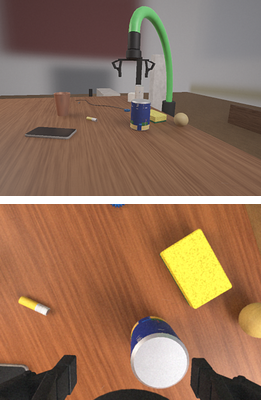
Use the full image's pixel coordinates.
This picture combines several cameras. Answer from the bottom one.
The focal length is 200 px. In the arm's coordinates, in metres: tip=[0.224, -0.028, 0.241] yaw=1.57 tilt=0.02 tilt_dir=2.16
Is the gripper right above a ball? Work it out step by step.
Ball: pixel (251, 320)
Going straight down, the gripper lands at: (132, 318)
Gap right in the image ≈ 0.181 m
Gap up in the image ≈ 0.010 m
Image right, in the arm's axes = (cos(yaw), sin(yaw)) = (cos(1.57), sin(1.57)) = (0.001, 1.000)
Image up, in the arm's axes = (-sin(yaw), cos(yaw)) = (-1.000, 0.001)
Move = gap right × image right + gap up × image up = 0.181 × (0.001, 1.000) + 0.010 × (-1.000, 0.001) = (-0.010, 0.181) m
Target = tip + move = (0.224, -0.028) + (-0.010, 0.181) = (0.214, 0.153) m
Length of the move = √((-0.010)² + 0.181²) = 0.181 m
Lined up (within 0.02 m)? 0.181 ≥ 0.02, so no
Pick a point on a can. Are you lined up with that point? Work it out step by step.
Can: pixel (157, 353)
Going straight down, the gripper lands at: (132, 318)
Gap right in the image ≈ 0.031 m
Gap up in the image ≈ -0.020 m
Image right, in the arm's axes = (cos(yaw), sin(yaw)) = (cos(1.57), sin(1.57)) = (0.001, 1.000)
Image up, in the arm's axes = (-sin(yaw), cos(yaw)) = (-1.000, 0.001)
Move = gap right × image right + gap up × image up = 0.031 × (0.001, 1.000) + (-0.020) × (-1.000, 0.001) = (0.020, 0.031) m
Target = tip + move = (0.224, -0.028) + (0.020, 0.031) = (0.244, 0.003) m
Length of the move = √(0.020² + 0.031²) = 0.037 m
Lined up (within 0.02 m)? 0.037 ≥ 0.02, so no
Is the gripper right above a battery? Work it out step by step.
Battery: pixel (34, 305)
Going straight down, the gripper lands at: (132, 318)
Gap right in the image ≈ -0.167 m
Gap up in the image ≈ 0.023 m
Image right, in the arm's axes = (cos(yaw), sin(yaw)) = (cos(1.57), sin(1.57)) = (0.001, 1.000)
Image up, in the arm's axes = (-sin(yaw), cos(yaw)) = (-1.000, 0.001)
Move = gap right × image right + gap up × image up = -0.167 × (0.001, 1.000) + 0.023 × (-1.000, 0.001) = (-0.023, -0.167) m
Target = tip + move = (0.224, -0.028) + (-0.023, -0.167) = (0.201, -0.195) m
Length of the move = √((-0.023)² + (-0.167)²) = 0.169 m
Lined up (within 0.02 m)? 0.169 ≥ 0.02, so no
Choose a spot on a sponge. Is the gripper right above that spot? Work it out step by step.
Sponge: pixel (196, 269)
Going straight down, the gripper lands at: (132, 318)
Gap right in the image ≈ 0.097 m
Gap up in the image ≈ 0.086 m
Image right, in the arm's axes = (cos(yaw), sin(yaw)) = (cos(1.57), sin(1.57)) = (0.001, 1.000)
Image up, in the arm's axes = (-sin(yaw), cos(yaw)) = (-1.000, 0.001)
Move = gap right × image right + gap up × image up = 0.097 × (0.001, 1.000) + 0.086 × (-1.000, 0.001) = (-0.086, 0.097) m
Target = tip + move = (0.224, -0.028) + (-0.086, 0.097) = (0.138, 0.069) m
Length of the move = √((-0.086)² + 0.097²) = 0.130 m
Lined up (within 0.02 m)? 0.130 ≥ 0.02, so no
